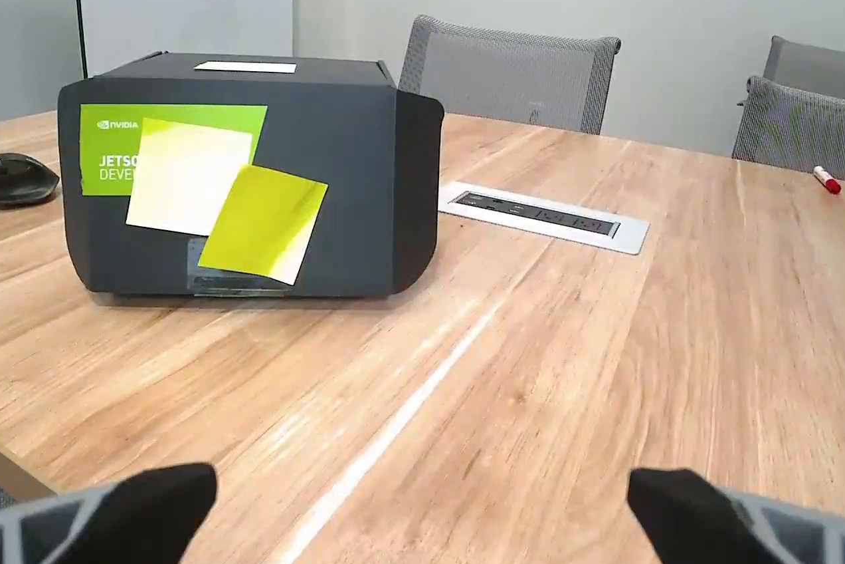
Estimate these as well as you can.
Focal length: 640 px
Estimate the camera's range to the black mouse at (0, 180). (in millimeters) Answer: About 630 millimeters from the camera.
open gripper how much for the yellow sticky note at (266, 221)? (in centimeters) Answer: Close to 6.5 centimeters.
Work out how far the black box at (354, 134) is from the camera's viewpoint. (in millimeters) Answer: 453 millimeters, roughly.
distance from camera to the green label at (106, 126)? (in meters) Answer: I'd estimate 0.436 meters.
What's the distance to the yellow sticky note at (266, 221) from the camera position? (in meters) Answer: Maybe 0.454 meters.
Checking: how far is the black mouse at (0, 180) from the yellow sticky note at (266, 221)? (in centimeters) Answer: I'd say 37.7 centimeters.
